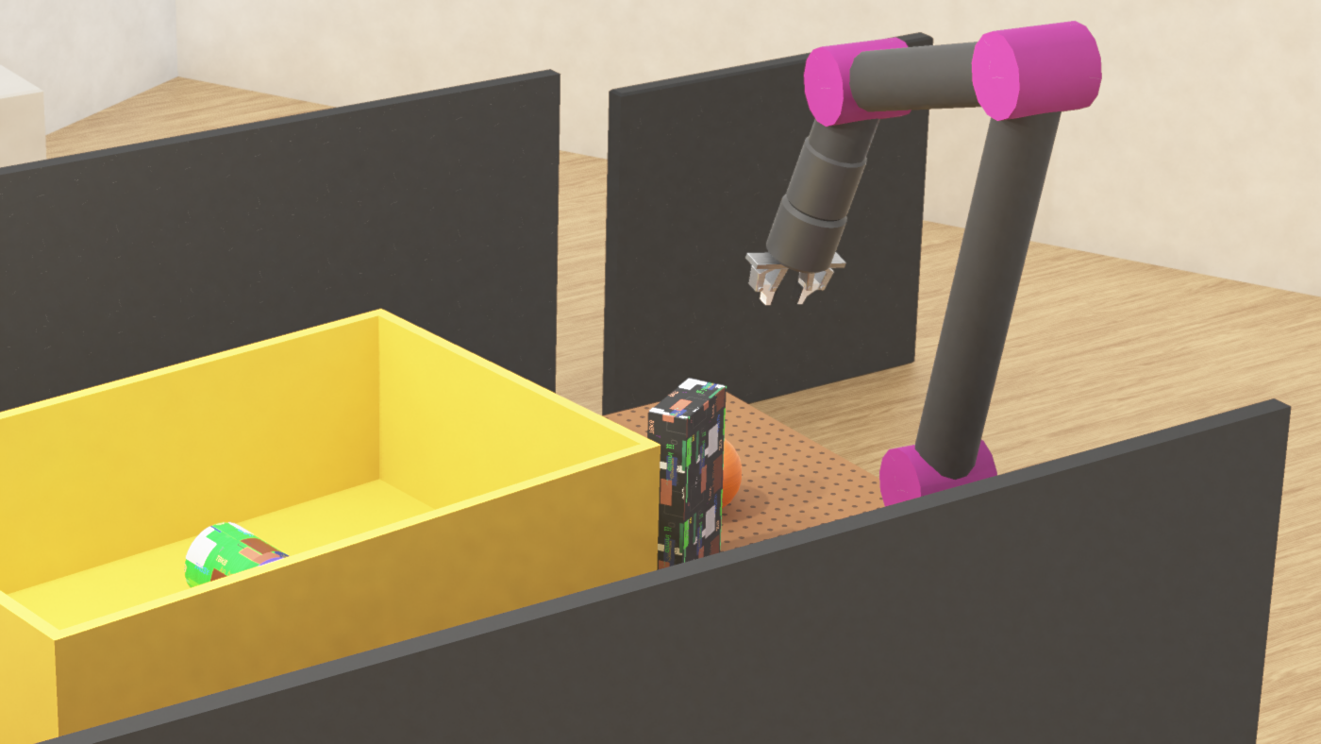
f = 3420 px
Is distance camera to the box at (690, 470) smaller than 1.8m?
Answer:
No
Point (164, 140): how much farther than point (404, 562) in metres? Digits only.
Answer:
0.64
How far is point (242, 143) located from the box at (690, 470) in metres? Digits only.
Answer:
0.70
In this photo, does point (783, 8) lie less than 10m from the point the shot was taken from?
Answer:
Yes
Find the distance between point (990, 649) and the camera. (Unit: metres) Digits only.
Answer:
2.70
